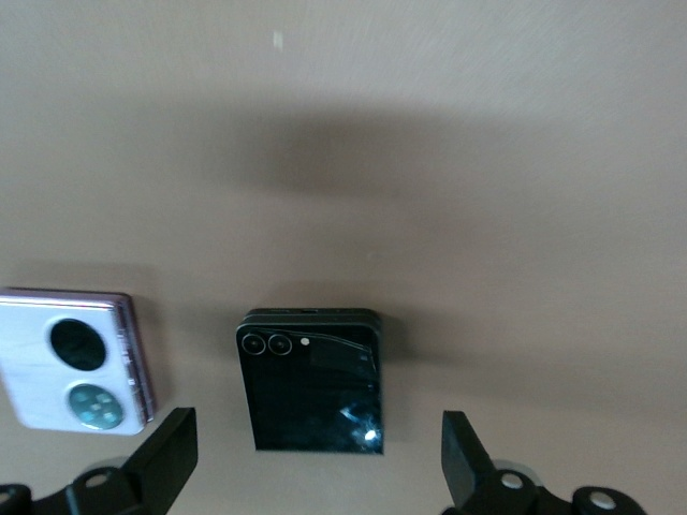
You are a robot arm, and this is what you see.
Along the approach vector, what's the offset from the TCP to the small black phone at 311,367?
~4.5 cm
